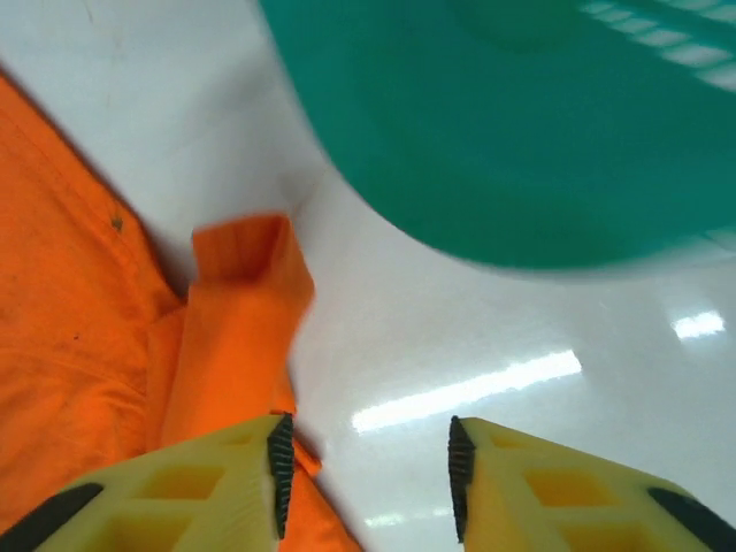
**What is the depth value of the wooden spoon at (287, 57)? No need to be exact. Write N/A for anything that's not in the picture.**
N/A

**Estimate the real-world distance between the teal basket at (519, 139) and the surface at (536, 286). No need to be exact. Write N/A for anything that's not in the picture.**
roughly 6 cm

